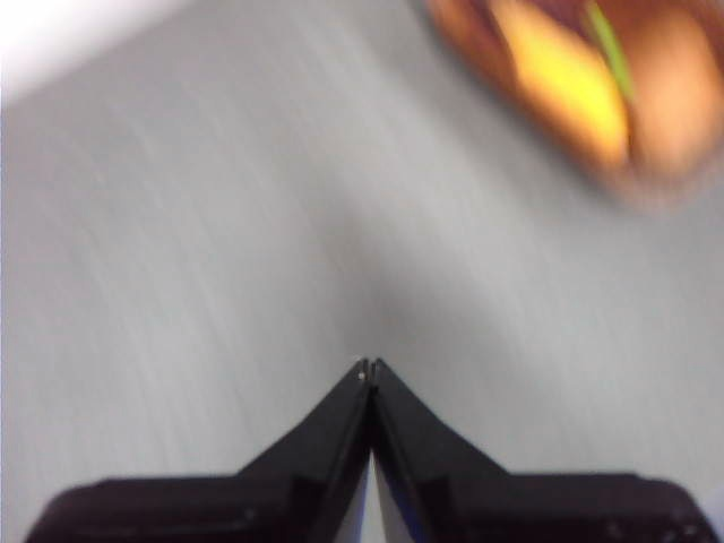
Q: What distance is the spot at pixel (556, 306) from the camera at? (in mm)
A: 438 mm
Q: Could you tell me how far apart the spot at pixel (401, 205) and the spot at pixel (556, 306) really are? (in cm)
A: 17.6 cm
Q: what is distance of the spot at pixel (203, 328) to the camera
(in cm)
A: 48.4 cm
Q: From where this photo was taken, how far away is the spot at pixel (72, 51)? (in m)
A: 0.667 m
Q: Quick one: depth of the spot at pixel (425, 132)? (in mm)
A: 551 mm
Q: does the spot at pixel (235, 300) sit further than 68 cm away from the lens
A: Nope
